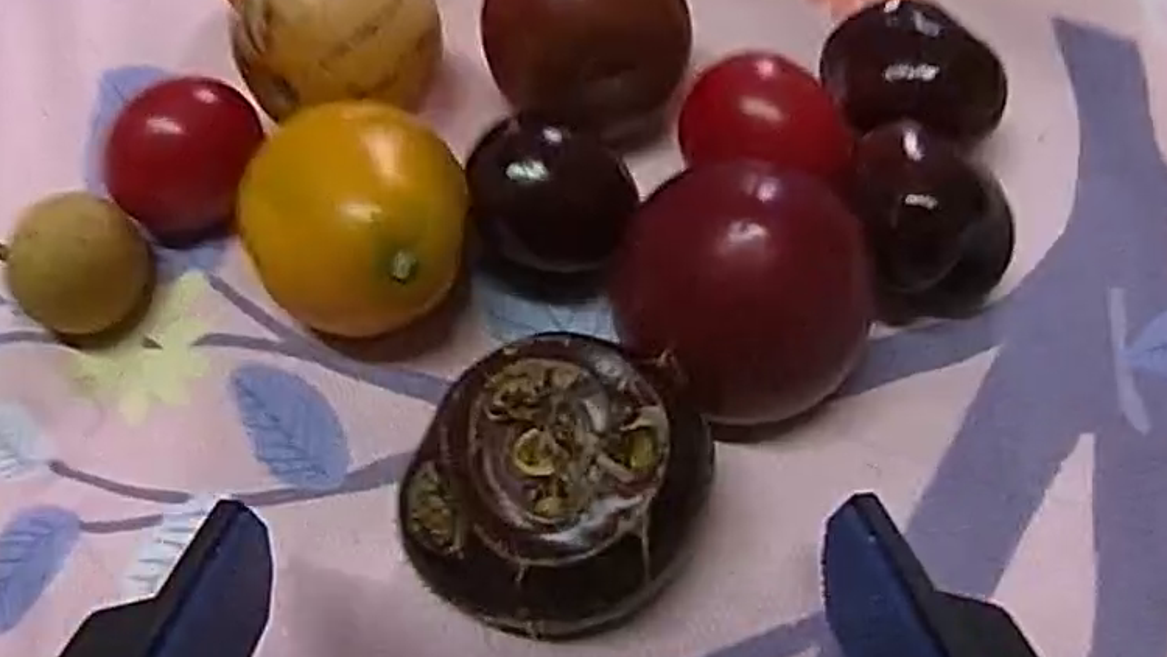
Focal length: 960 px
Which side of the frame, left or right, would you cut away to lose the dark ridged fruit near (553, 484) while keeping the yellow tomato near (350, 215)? Right
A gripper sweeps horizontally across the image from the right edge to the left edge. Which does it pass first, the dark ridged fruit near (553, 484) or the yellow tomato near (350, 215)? The dark ridged fruit
